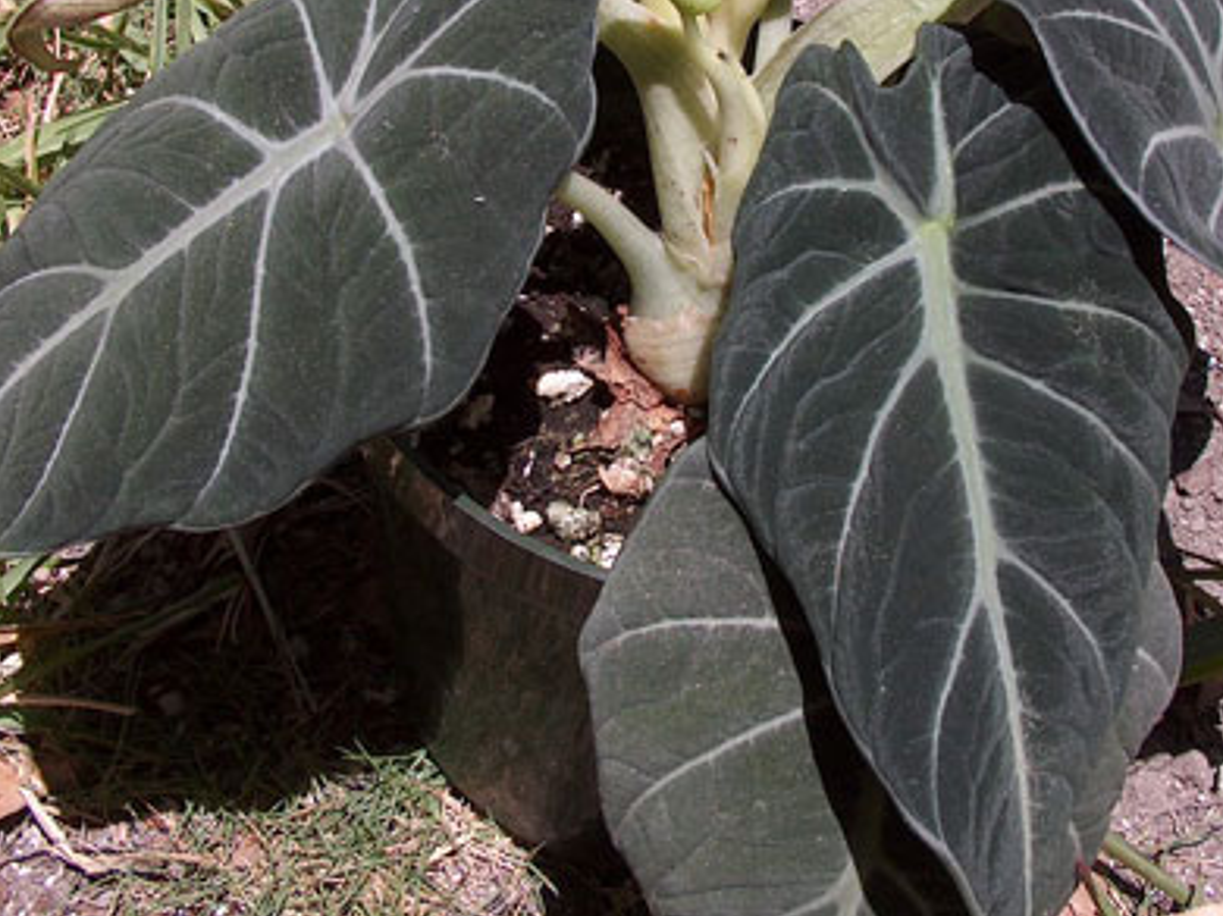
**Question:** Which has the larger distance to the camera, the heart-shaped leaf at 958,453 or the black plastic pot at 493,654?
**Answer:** The black plastic pot.

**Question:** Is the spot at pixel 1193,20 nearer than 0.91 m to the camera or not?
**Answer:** Yes.

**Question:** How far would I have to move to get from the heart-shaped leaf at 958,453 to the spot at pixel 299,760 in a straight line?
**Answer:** 0.207 m.

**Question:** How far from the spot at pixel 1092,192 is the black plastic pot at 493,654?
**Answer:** 0.154 m.

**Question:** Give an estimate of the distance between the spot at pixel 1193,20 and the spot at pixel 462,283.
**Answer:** 0.139 m.

